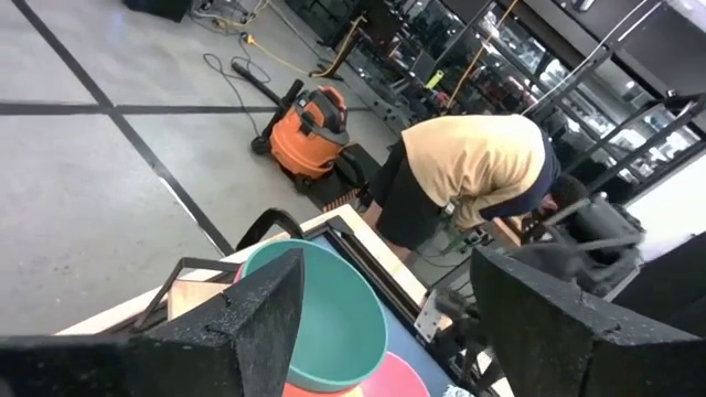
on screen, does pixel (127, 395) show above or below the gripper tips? below
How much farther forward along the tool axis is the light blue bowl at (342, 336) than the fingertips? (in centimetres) 16.1
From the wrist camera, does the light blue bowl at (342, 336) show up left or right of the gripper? left
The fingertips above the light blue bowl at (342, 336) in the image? yes
